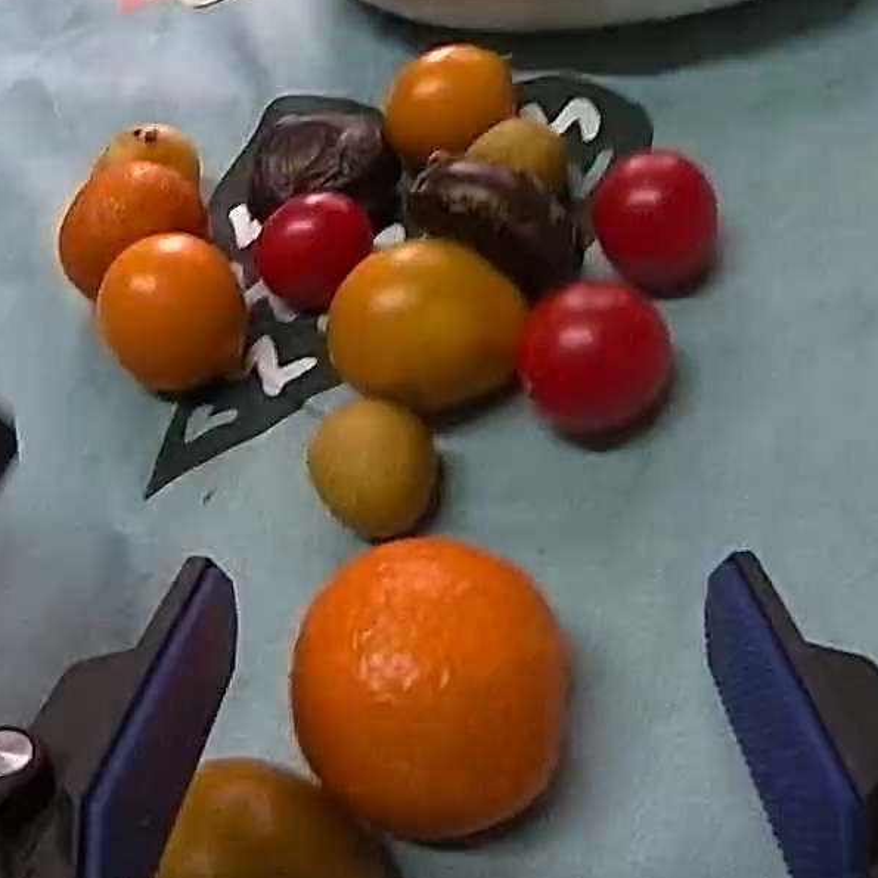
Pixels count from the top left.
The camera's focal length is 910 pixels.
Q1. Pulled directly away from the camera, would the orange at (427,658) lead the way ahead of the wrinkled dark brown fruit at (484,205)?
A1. No

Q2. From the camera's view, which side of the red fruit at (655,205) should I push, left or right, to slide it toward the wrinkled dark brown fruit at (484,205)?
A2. Right

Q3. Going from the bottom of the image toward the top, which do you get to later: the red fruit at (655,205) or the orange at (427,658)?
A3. The red fruit

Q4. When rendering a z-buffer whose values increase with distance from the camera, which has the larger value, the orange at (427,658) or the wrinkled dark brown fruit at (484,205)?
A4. The wrinkled dark brown fruit

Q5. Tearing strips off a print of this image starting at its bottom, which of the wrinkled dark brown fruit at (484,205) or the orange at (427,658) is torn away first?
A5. The orange

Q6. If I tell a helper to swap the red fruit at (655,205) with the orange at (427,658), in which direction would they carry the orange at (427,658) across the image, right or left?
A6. Right

